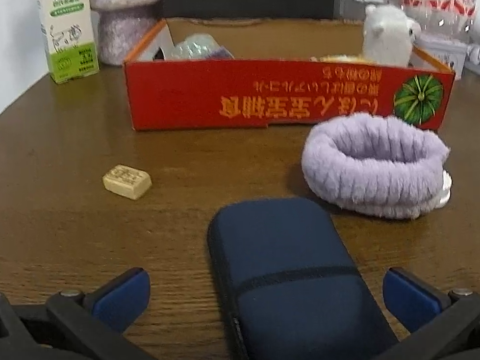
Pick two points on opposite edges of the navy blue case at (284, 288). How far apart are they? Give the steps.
Real size ≈ 6.9 cm
Edge pixels: (222, 310), (355, 264)
Size in pixels = √((355 - 222)² + (310 - 264)²) = 141 px
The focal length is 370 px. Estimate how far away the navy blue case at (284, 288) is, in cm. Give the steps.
Distance = focal length · real size / size in pixels = 370 · 6.9 / 141 = 18.1 cm
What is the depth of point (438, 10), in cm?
55.8
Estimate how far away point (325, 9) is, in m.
0.493
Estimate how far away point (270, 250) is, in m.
0.179
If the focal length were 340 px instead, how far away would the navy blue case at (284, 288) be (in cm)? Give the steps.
Distance = focal length · real size / size in pixels = 340 · 6.9 / 141 = 16.6 cm
